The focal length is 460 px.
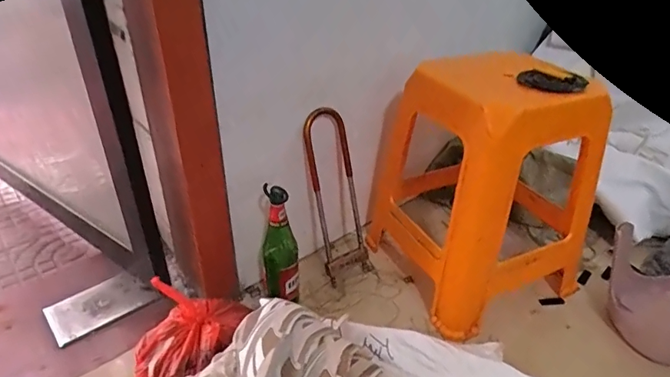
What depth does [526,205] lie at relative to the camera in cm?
115.5

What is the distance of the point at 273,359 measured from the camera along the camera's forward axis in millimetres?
574

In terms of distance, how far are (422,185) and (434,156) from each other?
3.36 inches

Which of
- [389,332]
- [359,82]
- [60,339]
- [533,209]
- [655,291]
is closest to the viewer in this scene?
[389,332]

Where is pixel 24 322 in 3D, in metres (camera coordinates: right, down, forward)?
(-0.600, 0.260, 0.887)

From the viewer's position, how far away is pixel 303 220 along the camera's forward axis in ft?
3.645

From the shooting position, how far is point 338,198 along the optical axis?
1109 millimetres

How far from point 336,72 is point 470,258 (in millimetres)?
622

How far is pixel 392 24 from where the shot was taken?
124.7 cm

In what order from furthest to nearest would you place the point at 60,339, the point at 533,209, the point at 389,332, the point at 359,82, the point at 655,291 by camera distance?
the point at 359,82, the point at 533,209, the point at 655,291, the point at 60,339, the point at 389,332

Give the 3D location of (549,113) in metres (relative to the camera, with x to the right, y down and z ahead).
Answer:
(0.345, -0.120, 0.736)

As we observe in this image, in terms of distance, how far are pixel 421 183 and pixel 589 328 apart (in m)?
0.524

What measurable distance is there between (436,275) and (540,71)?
430mm

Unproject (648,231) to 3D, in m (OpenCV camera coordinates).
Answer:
(0.749, 0.104, 1.097)

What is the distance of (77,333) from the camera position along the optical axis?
85.2 cm

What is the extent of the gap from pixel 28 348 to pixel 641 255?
1364 mm

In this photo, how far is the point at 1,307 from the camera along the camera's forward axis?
0.880m

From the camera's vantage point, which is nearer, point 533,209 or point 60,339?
point 60,339

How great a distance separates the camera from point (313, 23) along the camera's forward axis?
994mm

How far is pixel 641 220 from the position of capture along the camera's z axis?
1.100 metres

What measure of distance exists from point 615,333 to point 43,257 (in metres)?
1.263

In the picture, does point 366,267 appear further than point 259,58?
Yes
